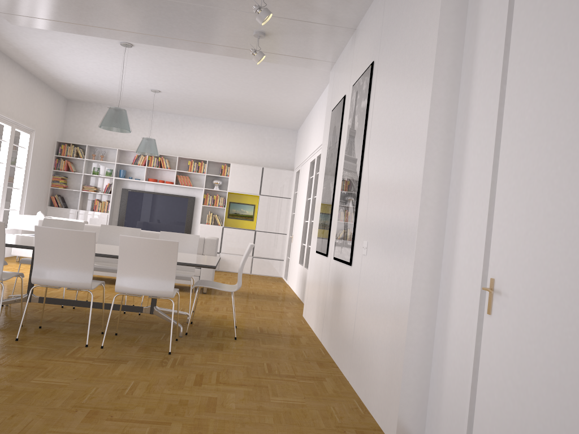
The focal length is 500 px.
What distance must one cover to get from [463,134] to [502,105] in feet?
1.39

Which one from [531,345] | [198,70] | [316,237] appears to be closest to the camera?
[531,345]

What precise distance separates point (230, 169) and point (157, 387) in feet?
27.8

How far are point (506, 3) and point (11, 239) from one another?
15.0ft

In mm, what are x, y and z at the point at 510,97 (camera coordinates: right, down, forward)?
(990, -489, 2247)

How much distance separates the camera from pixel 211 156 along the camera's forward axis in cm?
1182

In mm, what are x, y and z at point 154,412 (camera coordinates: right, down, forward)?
(-769, 1177, 2859)

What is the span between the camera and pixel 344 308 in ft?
14.2

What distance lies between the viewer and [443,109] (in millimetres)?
2854

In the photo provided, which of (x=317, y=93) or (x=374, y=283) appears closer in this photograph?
(x=374, y=283)

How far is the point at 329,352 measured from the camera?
15.5 feet

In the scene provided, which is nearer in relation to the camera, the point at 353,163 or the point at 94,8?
the point at 353,163

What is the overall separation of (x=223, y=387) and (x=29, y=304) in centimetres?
309

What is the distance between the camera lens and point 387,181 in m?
3.52

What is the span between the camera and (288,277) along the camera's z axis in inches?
408

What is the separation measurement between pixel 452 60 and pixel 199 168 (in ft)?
29.9

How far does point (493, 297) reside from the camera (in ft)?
7.18

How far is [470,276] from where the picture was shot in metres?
2.47

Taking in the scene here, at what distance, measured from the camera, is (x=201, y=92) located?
9.50 m

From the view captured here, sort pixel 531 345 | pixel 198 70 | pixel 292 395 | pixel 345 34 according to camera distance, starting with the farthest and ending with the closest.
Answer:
pixel 198 70, pixel 345 34, pixel 292 395, pixel 531 345

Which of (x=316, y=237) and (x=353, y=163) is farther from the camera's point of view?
(x=316, y=237)

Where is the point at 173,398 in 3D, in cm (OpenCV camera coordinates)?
(-72, 119, 311)

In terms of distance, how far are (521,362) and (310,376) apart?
7.38 ft
